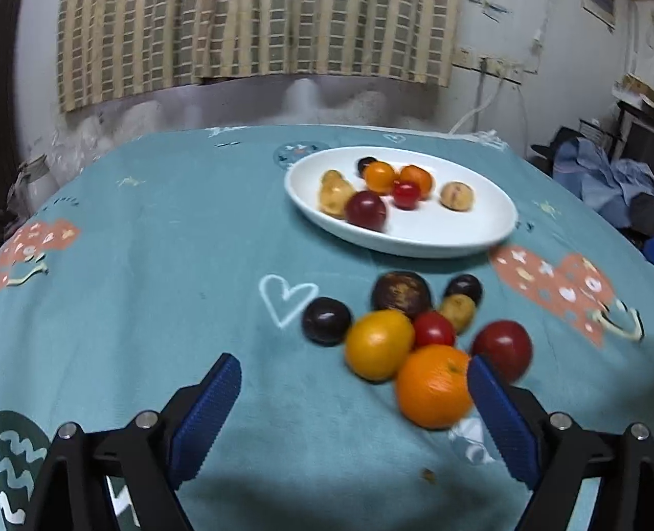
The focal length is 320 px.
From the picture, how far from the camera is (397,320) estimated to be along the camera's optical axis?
0.17 m

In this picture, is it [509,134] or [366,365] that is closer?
[366,365]

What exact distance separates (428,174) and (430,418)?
283 mm

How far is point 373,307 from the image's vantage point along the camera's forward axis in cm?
20.8

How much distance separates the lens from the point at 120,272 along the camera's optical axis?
23.0cm

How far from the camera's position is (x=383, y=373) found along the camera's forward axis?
161 mm

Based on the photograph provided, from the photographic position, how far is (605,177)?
0.74 meters

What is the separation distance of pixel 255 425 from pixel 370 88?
3.687 ft

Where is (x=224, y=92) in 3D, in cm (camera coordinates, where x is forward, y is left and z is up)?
(94.4, 37.2, 60.7)

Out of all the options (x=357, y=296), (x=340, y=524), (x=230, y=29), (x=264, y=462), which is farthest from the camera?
(x=230, y=29)

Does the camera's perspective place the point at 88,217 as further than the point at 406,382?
Yes

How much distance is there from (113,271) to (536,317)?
359 millimetres

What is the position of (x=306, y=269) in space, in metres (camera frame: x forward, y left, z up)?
(0.252, 0.017, -0.003)

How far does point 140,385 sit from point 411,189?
0.30m

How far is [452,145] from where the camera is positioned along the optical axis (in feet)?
1.84

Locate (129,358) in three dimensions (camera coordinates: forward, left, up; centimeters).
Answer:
(16.9, 13.0, -5.9)

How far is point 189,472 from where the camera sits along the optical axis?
64 mm

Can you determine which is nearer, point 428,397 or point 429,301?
point 428,397

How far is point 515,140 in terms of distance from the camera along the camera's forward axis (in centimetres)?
111.0

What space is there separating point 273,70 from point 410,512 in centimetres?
103.3

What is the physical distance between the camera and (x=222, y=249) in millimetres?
267

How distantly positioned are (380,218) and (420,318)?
113mm

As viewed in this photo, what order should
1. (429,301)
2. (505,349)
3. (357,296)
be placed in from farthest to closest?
(357,296) → (429,301) → (505,349)
